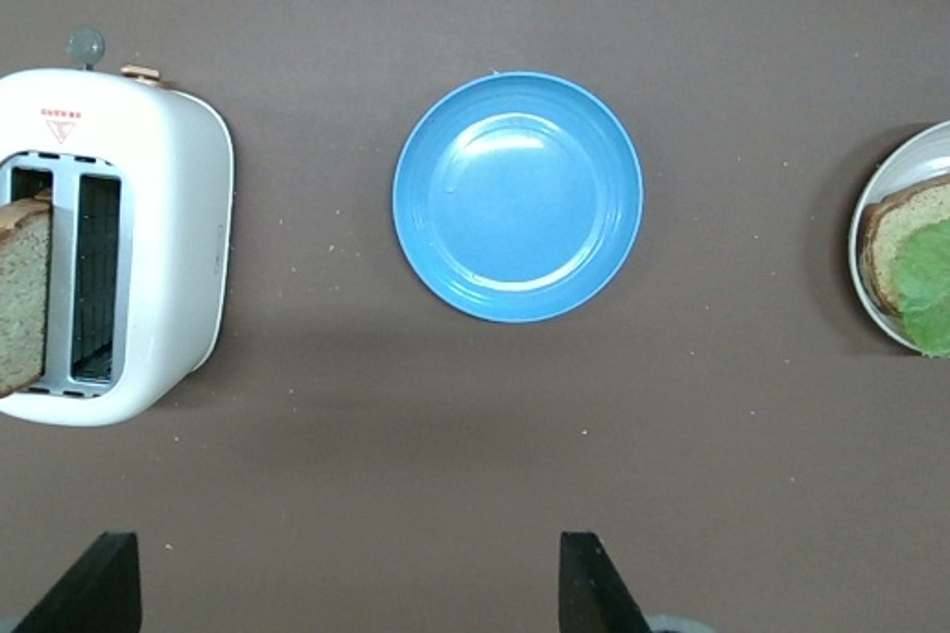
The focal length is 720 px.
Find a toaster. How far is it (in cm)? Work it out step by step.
Position in the image: (130, 154)
Opposite edges: (82, 426), (105, 74)
Size in the image = √((105 - 82)² + (426 - 74)²) = 353 px
Real size ≈ 21.8 cm
Depth = focal length · real size / size in the image = 720 · 21.8 / 353 = 44.5 cm
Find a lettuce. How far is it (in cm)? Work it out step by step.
Position in the image: (938, 261)
Opposite edges: (938, 222), (938, 355)
Size in the image = 355 - 222 = 133 px
Real size ≈ 10.7 cm
Depth = focal length · real size / size in the image = 720 · 10.7 / 133 = 57.9 cm
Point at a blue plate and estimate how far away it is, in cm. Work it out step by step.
Position in the image: (515, 200)
Opposite edges: (518, 72), (518, 322)
Size in the image = 322 - 72 = 250 px
Real size ≈ 19.8 cm
Depth = focal length · real size / size in the image = 720 · 19.8 / 250 = 57.0 cm
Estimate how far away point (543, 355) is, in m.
0.611
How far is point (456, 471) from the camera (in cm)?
62.5
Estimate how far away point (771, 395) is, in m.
0.617
